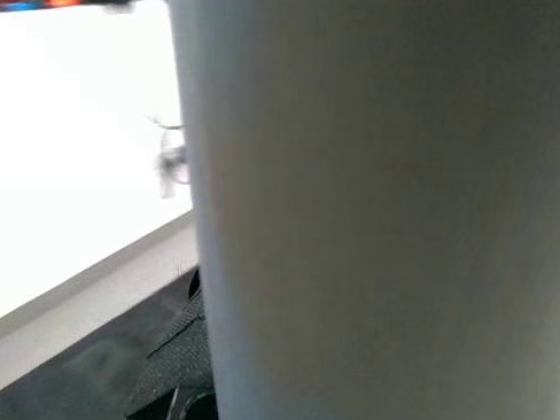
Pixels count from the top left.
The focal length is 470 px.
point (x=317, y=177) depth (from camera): 4.3 centimetres
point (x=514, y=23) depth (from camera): 3.6 centimetres
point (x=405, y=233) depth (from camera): 4.3 centimetres
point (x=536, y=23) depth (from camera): 3.6 centimetres
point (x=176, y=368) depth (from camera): 6.8 centimetres
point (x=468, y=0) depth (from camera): 3.5 centimetres
